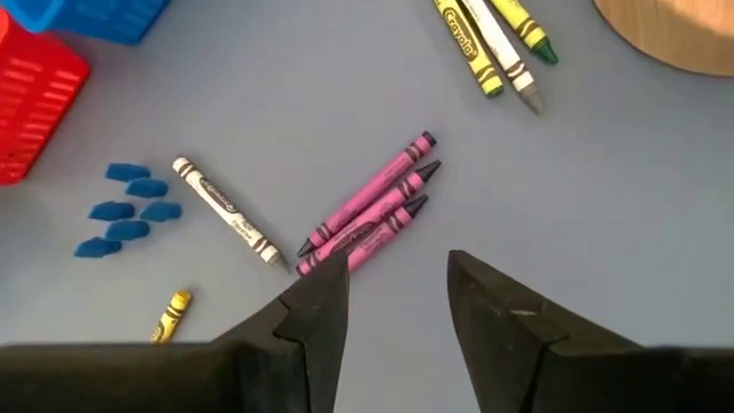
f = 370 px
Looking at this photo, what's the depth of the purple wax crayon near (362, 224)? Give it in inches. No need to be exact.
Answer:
7
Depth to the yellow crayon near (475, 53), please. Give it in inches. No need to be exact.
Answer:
7
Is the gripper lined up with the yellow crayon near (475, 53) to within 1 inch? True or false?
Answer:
False.
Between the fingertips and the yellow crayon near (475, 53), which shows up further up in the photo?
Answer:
The yellow crayon near (475, 53).
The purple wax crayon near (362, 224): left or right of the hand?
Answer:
left
